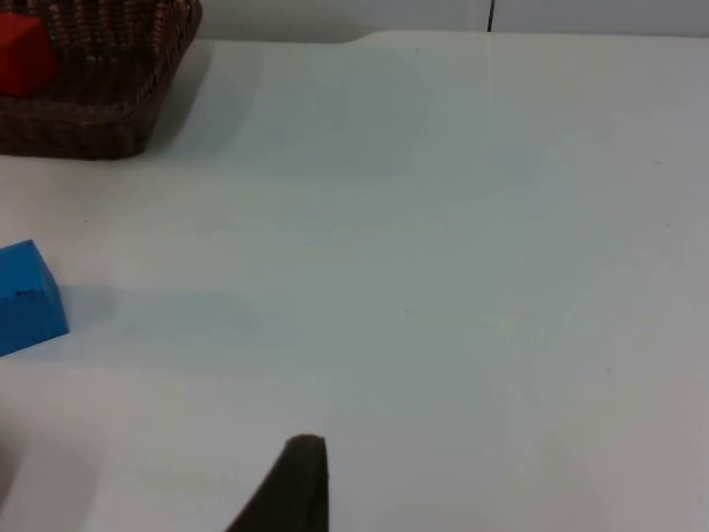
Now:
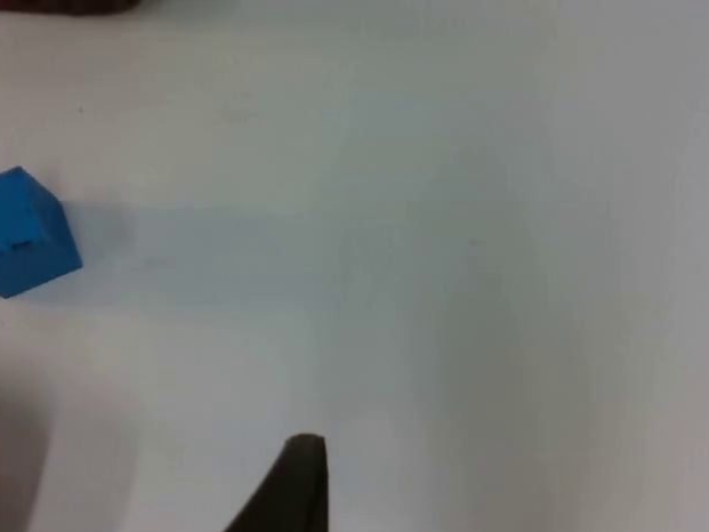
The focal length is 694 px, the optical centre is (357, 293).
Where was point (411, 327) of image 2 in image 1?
[354, 372]
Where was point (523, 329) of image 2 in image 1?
[449, 373]
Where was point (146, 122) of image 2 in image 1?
[138, 231]
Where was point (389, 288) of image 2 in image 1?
[335, 344]
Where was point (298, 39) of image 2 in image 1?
[266, 179]
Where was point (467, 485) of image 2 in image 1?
[404, 498]
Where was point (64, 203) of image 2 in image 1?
[60, 286]
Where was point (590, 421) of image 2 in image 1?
[510, 443]
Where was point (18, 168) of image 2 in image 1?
[30, 240]
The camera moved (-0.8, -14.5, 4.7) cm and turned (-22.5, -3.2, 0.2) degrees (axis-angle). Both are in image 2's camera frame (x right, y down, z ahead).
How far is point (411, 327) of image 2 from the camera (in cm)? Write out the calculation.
Match in image 1: (354, 372)
Lens distortion: small
Without the rotation = (354, 372) rotated by (22.5, 3.2, -0.2) degrees = (394, 94)
Parallax in y = 94 − 327 = -233 px
Pixels from centre = 94 − 293 = -199 px
Depth = (focal length × move down − pixels from centre × move ahead) / parallax = (694 × (-14.5) − (-199) × 4.7) / (-233) = (-10063 − (-935.3)) / (-233) = -9127.7 / (-233) = 39.2 cm
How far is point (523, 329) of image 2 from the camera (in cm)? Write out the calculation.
Match in image 1: (449, 373)
Lens distortion: small
Without the rotation = (449, 373) rotated by (22.5, 3.2, -0.2) degrees = (493, 94)
Parallax in y = 94 − 329 = -235 px
Pixels from centre = 94 − 293 = -199 px
Depth = (focal length × move down − pixels from centre × move ahead) / parallax = (694 × (-14.5) − (-199) × 4.7) / (-235) = (-10063 − (-935.3)) / (-235) = -9127.7 / (-235) = 38.8 cm
